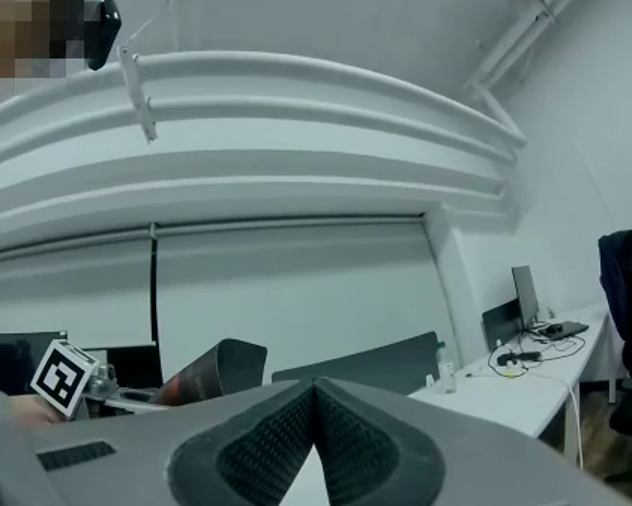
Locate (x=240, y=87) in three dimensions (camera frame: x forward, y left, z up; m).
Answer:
(1.302, 0.496, 1.108)

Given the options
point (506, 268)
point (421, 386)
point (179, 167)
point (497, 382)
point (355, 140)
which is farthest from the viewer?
point (506, 268)

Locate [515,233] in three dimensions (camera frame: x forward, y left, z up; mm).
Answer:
(1726, -1867, 208)

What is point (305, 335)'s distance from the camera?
111.3cm

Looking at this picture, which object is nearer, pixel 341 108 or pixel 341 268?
pixel 341 108

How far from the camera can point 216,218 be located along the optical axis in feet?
3.885

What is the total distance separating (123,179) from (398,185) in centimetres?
161.3

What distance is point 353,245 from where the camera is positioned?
139.4cm

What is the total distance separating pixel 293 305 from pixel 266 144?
0.849 meters

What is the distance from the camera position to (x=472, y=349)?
1.221 metres

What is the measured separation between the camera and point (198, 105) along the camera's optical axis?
2.570 ft

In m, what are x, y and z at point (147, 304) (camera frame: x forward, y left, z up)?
(0.962, 0.839, -0.245)

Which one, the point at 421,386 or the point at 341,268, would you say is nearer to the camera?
the point at 421,386

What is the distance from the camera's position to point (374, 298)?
1.299 meters

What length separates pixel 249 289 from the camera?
1.128m

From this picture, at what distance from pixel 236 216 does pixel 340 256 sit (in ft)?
2.087

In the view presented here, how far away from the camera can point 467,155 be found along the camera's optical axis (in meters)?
1.686

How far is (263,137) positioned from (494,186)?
2055 mm

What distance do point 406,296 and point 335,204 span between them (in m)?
0.720

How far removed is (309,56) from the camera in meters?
1.614

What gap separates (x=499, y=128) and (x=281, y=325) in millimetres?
1778

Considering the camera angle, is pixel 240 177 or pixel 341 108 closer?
pixel 341 108

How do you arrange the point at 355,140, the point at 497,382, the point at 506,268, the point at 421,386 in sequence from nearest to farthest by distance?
the point at 497,382 → the point at 421,386 → the point at 355,140 → the point at 506,268
